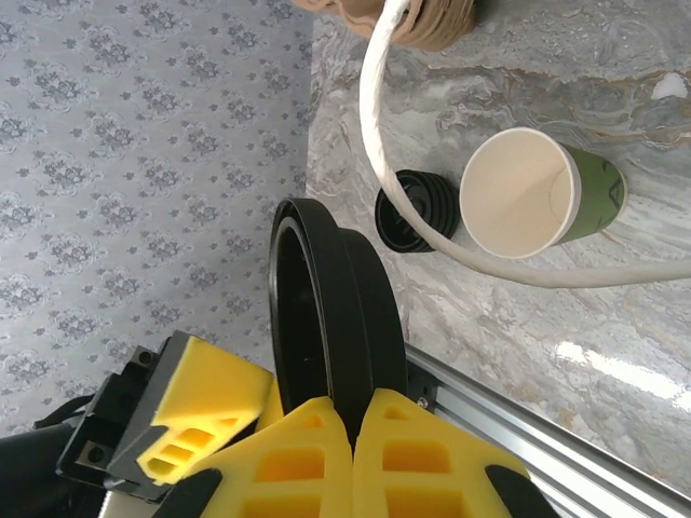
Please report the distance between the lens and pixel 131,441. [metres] ~0.151 metres
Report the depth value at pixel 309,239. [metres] ~0.104 metres
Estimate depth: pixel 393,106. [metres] ~0.538 metres
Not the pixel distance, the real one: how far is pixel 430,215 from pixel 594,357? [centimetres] ~19.6 centimetres
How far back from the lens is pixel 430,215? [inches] ~17.1 inches
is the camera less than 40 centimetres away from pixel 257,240 no
